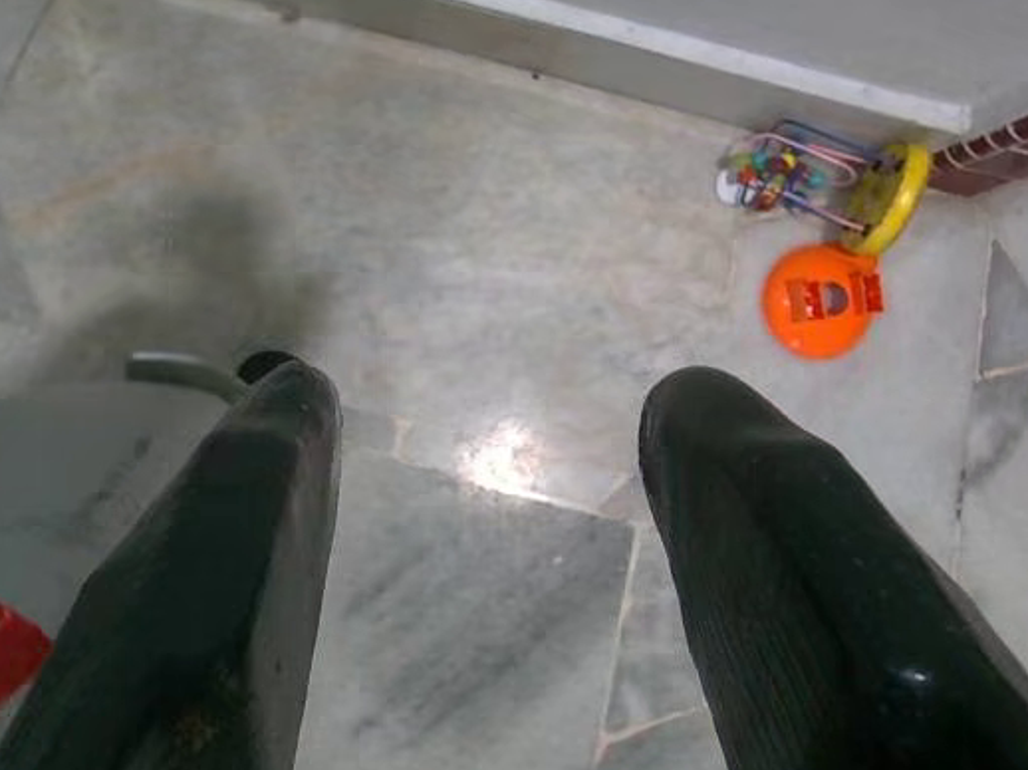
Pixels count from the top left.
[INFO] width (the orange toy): 3.6 inches
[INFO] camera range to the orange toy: 25.2 inches
